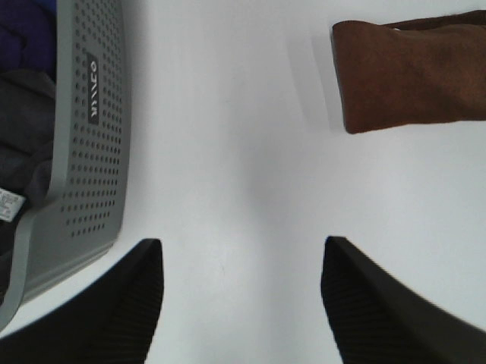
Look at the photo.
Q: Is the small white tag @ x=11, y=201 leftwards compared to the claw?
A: yes
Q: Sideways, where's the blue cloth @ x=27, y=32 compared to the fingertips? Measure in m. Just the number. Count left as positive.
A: +0.209
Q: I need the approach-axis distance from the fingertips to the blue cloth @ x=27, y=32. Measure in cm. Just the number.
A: 30.2
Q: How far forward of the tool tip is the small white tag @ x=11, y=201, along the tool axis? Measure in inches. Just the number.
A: 9.5
